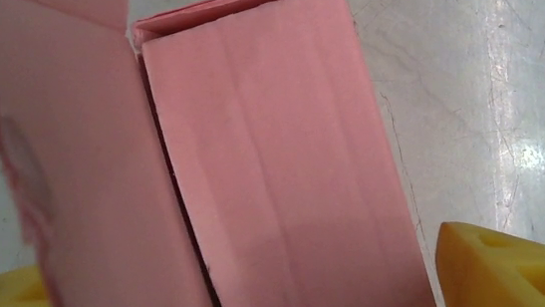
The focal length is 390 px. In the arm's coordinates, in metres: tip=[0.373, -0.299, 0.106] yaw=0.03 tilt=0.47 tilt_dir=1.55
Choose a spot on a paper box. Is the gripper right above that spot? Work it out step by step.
Paper box: pixel (227, 152)
Going straight down, the gripper lands at: (310, 246)
Offset right in the picture ≈ -0.015 m
Offset up in the picture ≈ 0.025 m
Picture right, in the arm's axes = (cos(yaw), sin(yaw)) = (cos(0.03), sin(0.03)) = (1.000, 0.030)
Picture up, in the arm's axes = (-sin(yaw), cos(yaw)) = (-0.030, 1.000)
Move = offset right × picture right + offset up × picture up = -0.015 × (1.000, 0.030) + 0.025 × (-0.030, 1.000) = (-0.016, 0.025) m
Target = tip + move = (0.373, -0.299) + (-0.016, 0.025) = (0.357, -0.274) m
Distance to move = √((-0.016)² + 0.025²) = 0.030 m
Lined up (within 0.02 m)? 0.030 ≥ 0.02, so no
